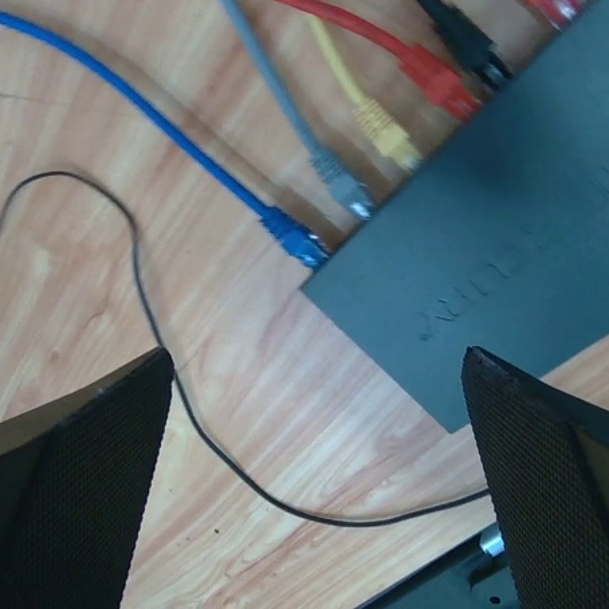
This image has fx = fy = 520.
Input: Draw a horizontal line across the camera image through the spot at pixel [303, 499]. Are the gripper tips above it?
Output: yes
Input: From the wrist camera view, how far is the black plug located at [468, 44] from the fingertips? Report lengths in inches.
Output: 4.9 inches
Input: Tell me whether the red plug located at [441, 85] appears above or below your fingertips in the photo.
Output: above
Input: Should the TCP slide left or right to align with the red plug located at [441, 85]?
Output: right
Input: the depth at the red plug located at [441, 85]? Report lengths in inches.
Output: 7.5 inches
